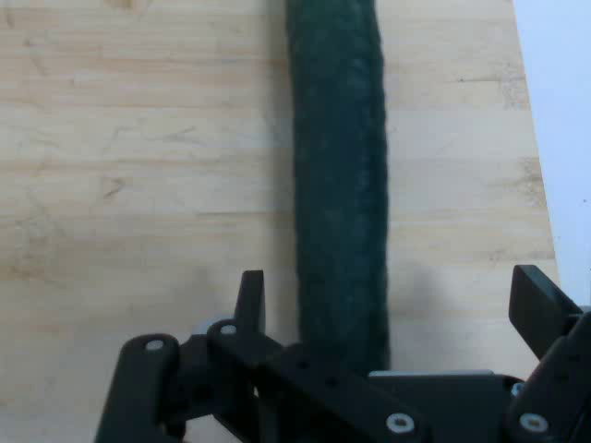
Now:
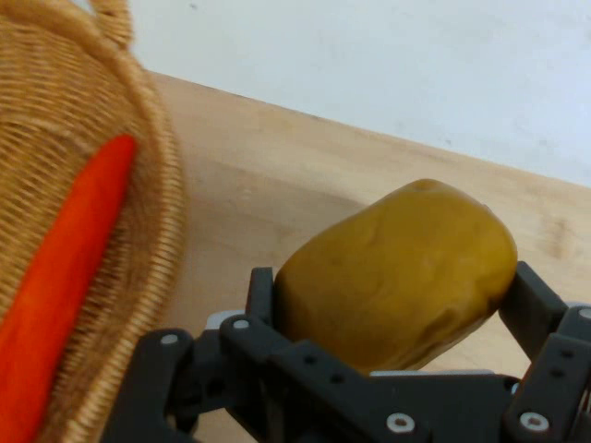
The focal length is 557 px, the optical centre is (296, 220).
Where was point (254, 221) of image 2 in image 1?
out of view
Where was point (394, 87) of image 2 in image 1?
out of view
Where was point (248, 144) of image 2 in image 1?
out of view
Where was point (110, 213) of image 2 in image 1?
out of view
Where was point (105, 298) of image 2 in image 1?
out of view
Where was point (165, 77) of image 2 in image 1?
out of view
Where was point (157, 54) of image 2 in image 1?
out of view
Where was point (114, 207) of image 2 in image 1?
out of view
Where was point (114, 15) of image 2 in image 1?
out of view
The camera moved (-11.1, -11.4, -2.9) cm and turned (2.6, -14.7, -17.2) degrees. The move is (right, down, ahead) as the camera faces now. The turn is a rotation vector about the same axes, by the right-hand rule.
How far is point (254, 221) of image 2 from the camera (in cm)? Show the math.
In image 1: out of view, so can't triangulate
Estimated depth ≈ 30.2 cm
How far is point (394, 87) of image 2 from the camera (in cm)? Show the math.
In image 1: out of view, so can't triangulate
Estimated depth ≈ 32.0 cm
